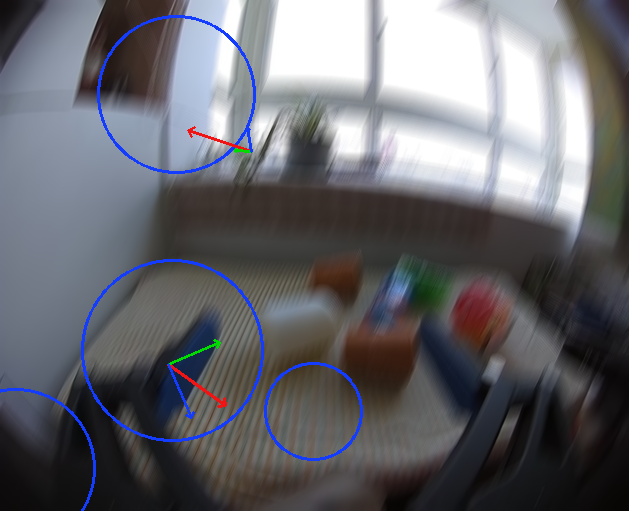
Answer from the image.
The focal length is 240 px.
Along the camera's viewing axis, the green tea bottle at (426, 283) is 0.399 metres out.
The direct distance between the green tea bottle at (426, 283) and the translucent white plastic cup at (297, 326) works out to 0.257 metres.
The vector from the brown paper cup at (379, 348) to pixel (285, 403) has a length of 0.121 metres.
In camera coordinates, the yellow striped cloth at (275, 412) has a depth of 0.211 metres.
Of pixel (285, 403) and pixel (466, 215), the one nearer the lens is pixel (285, 403).
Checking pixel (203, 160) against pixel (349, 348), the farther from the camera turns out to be pixel (203, 160).
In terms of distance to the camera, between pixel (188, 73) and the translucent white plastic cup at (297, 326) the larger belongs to pixel (188, 73).
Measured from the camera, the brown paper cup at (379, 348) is 0.245 metres away.
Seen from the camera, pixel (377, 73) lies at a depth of 1.050 metres.
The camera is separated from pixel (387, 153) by 1.252 metres.
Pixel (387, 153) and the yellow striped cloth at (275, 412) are 1.337 metres apart.
